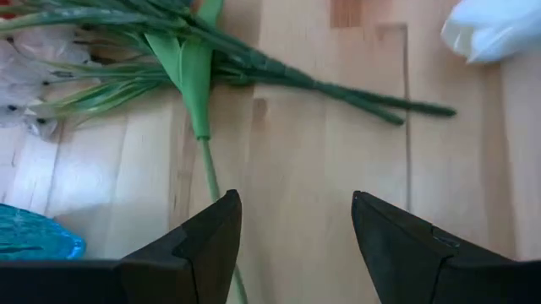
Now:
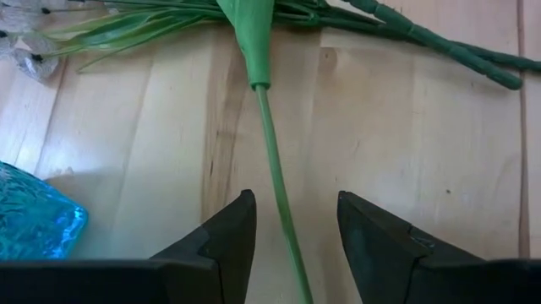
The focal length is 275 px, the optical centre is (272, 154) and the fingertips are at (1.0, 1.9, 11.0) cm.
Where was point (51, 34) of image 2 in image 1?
[50, 101]
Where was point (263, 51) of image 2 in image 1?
[202, 111]
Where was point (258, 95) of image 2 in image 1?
[201, 146]
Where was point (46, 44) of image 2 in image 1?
[47, 109]
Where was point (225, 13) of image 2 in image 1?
[173, 82]
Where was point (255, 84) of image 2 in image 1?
[199, 137]
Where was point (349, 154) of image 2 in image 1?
[278, 184]
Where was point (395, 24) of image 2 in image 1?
[301, 80]
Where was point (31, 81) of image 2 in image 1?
[38, 139]
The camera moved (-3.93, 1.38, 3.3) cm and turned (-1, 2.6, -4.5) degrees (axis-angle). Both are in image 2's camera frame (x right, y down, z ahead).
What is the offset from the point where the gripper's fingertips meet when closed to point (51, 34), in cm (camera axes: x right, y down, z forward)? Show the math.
Same point in image 1: (50, 101)
Lens distortion: small
Without the rotation = (50, 101) rotated by (1, -2.6, 4.5) degrees = (33, 75)
Parallax in y = 75 − 34 = 41 px
Pixels from centre = 75 − 154 = -79 px
Depth = (focal length × move down − pixels from centre × move ahead) ÷ parallax = (275 × 1.38 − (-79) × 3.3) ÷ 41 = (379.5 − (-260.7)) ÷ 41 = 640.2 ÷ 41 = 15.6 cm
Right of the camera ≈ -12.8 cm
Down from the camera ≈ -6.9 cm
From the fingertips = (right, down, depth) − fingertips = (-12.8, -6.9, 15.6) − (1.0, 1.9, 11.0) = (-13.8, -8.8, 4.6) cm
Is that point where the fingertips would close? no
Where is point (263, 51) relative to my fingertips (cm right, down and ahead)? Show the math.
Same point in image 1: (202, 111)
Lens distortion: small
Without the rotation = (202, 111) rotated by (1, -2.6, 4.5) degrees = (192, 100)
Parallax in x = 192 − 263 = -71 px
Pixels from centre = 192 − 272 = -80 px
Depth = (focal length × move right − pixels from centre × move ahead) ÷ parallax = (275 × (-3.93) − (-80) × 3.3) ÷ (-71) = (-1080.75 − (-264)) ÷ (-71) = -816.75 ÷ (-71) = 11.5 cm
Right of the camera = (x − centre x) × depth ÷ focal length = (263 − 272) × 11.5 ÷ 275 = -0.4 cm
Down from the camera = (y − centre y) × depth ÷ focal length = (51 − 154) × 11.5 ÷ 275 = -4.3 cm
From the fingertips = (right, down, depth) − fingertips = (-0.4, -4.3, 11.5) − (1.0, 1.9, 11.0) = (-1.4, -6.2, 0.5) cm
Is that point where the fingertips would close? no
